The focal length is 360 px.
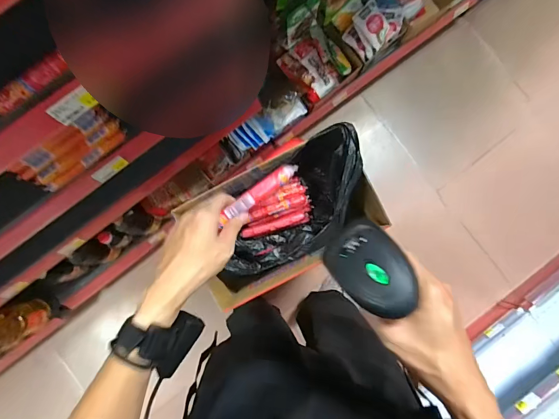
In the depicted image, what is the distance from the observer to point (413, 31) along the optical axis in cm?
119.6

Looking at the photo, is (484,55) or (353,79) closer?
(353,79)

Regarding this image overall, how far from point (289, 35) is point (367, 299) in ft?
2.691

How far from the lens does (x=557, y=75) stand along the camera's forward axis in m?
1.434

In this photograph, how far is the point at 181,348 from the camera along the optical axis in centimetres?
40.5

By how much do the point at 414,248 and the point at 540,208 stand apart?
574mm

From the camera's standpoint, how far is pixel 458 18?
131.9 centimetres

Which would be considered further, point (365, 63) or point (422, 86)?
point (422, 86)

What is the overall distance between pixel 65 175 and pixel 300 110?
27.62 inches

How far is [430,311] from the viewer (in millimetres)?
304

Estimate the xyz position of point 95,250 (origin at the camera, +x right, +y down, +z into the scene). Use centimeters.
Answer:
(-51.4, 11.6, 100.6)

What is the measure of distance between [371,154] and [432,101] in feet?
0.956

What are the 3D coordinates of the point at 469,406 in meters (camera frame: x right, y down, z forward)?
(0.152, 0.158, 0.288)

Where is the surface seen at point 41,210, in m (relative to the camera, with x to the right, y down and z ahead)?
(-0.412, 0.002, 0.624)

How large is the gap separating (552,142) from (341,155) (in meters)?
1.256

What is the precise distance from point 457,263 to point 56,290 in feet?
4.464

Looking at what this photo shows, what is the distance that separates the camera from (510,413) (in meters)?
0.976

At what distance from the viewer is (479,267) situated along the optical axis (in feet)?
4.480

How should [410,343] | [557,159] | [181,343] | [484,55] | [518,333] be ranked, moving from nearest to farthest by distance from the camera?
[410,343] → [181,343] → [518,333] → [484,55] → [557,159]

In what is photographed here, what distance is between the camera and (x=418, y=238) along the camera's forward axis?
1404 mm

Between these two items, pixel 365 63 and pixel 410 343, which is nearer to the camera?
pixel 410 343

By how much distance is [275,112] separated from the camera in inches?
42.38

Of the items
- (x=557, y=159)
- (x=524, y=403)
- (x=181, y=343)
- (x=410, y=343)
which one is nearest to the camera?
(x=410, y=343)
